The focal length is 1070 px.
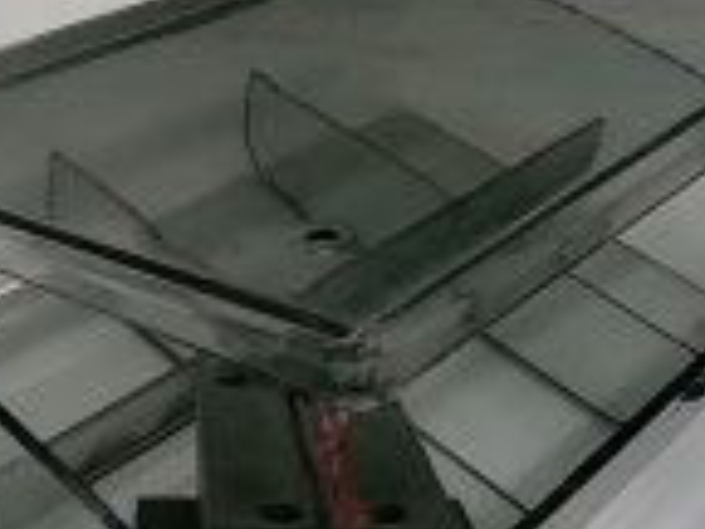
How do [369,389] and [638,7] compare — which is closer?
[369,389]

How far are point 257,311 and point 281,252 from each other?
1.2 cm

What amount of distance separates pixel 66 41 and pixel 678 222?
15.9 centimetres

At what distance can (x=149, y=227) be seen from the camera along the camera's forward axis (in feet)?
0.346

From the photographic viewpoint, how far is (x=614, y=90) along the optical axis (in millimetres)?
154

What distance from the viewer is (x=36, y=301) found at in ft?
0.693

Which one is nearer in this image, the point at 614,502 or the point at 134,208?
the point at 134,208

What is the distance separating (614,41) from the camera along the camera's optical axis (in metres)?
0.182

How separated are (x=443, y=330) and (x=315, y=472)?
0.018 metres

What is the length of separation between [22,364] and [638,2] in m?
0.129

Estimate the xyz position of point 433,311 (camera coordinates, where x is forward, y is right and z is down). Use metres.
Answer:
(0.091, 0.006, 0.004)

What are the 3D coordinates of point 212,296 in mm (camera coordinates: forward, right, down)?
(91, -12, 3)

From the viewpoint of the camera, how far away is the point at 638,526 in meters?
0.204

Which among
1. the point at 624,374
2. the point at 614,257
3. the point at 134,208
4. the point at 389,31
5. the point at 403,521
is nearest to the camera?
the point at 403,521

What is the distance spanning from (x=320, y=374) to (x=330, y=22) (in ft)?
0.411

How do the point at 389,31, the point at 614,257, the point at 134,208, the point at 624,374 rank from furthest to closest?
1. the point at 614,257
2. the point at 624,374
3. the point at 389,31
4. the point at 134,208

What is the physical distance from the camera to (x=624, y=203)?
0.119 m

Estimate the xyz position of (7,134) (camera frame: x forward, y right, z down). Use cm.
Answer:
(15.9, -5.3, -2.0)

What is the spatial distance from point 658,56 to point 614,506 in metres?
0.083

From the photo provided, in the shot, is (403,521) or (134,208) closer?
(403,521)

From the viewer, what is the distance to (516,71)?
0.554 ft

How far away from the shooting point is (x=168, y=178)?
12.3 cm

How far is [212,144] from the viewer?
137 mm
